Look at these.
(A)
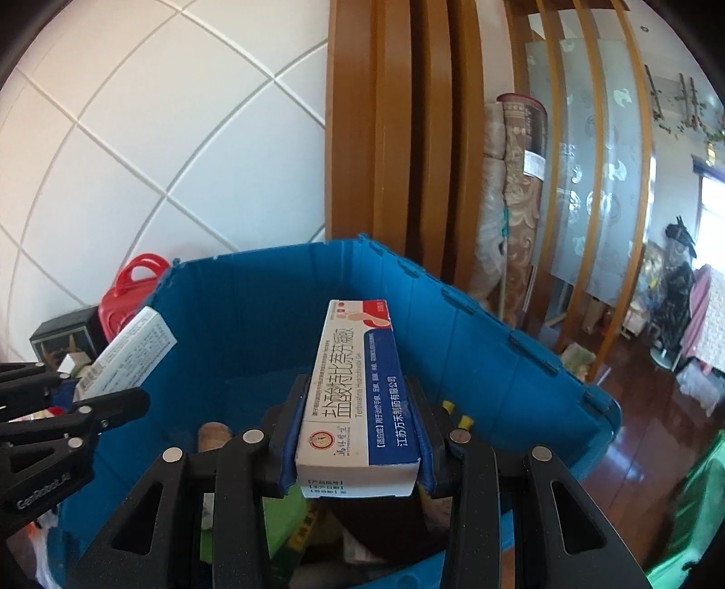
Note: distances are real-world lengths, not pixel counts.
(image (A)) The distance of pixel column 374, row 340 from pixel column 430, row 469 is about 8 cm.
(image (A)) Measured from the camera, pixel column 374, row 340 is 14 cm away.
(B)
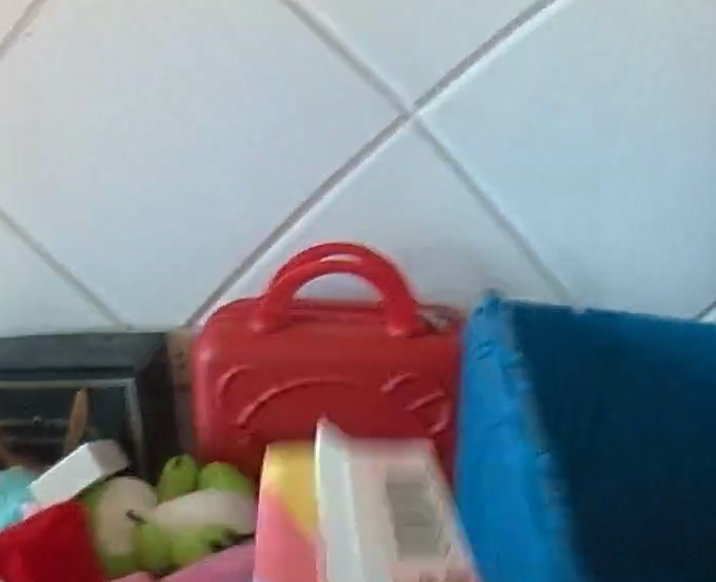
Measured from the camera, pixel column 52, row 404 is 54 cm away.
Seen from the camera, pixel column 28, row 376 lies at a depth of 53 cm.
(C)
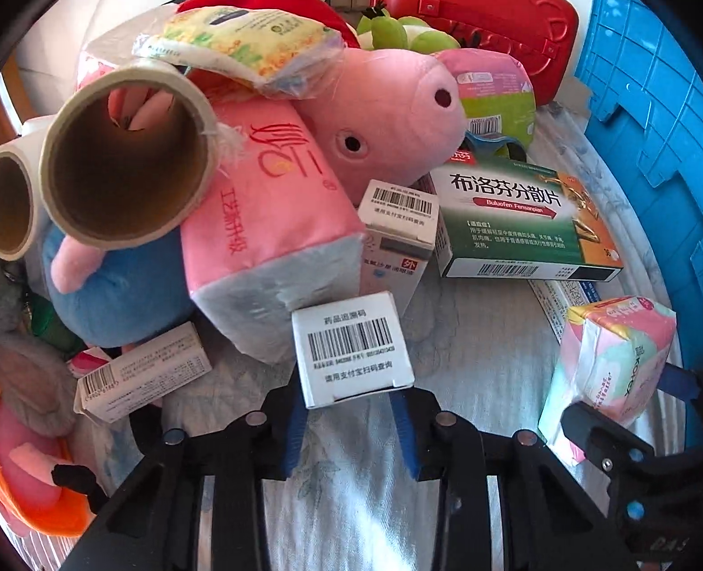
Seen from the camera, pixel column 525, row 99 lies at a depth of 17 cm.
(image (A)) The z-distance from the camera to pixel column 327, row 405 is 10 cm.
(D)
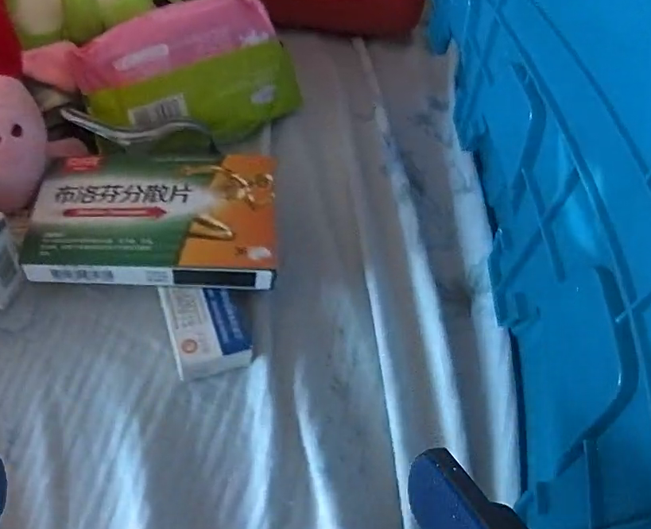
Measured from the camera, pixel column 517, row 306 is 28 cm away.
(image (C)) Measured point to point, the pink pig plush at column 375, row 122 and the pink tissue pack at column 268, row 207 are 6 cm apart.
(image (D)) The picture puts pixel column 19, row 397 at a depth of 23 cm.
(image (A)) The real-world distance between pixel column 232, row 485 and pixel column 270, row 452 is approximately 2 cm.
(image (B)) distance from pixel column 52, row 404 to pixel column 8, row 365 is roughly 6 cm
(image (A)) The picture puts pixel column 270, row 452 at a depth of 7 cm.
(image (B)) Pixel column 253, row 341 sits 52 cm from the camera.
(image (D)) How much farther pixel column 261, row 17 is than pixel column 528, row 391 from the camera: 6 cm.
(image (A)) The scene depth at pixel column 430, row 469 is 7 cm.
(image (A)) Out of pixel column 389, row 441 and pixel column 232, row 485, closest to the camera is pixel column 232, row 485.
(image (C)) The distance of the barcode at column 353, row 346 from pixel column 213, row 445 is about 5 cm.
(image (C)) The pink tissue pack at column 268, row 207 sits 6 cm from the camera.
